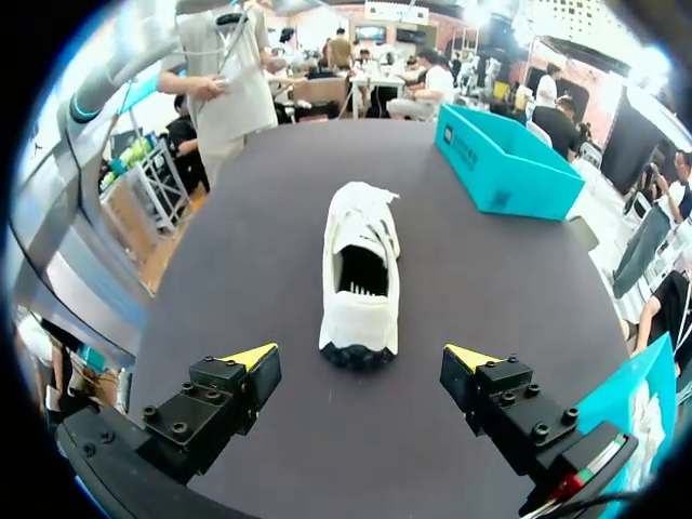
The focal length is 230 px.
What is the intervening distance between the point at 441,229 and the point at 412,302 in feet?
0.525

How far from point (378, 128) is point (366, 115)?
2.058 metres

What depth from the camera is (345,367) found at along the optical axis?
0.248 m

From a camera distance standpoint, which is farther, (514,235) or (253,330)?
(514,235)

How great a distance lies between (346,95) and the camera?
78.97 inches

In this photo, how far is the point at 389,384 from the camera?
0.773ft

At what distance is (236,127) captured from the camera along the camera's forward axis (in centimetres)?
70.1

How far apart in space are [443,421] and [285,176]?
1.833 feet

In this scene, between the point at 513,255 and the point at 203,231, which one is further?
the point at 203,231

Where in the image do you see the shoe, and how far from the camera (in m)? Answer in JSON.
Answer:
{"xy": [360, 270], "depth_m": 0.272}

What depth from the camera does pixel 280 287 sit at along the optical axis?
0.314m

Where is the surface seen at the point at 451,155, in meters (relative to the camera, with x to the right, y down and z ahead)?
(0.237, -0.294, 0.519)

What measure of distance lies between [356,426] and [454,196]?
45.9 cm

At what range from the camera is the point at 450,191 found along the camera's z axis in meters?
0.460

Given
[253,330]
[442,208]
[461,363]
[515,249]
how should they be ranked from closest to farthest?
[461,363] → [253,330] → [515,249] → [442,208]

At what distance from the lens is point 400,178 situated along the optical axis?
483 millimetres

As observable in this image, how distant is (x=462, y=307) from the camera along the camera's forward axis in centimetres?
29.4

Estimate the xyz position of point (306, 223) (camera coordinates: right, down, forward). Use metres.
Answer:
(-0.098, -0.076, 0.393)
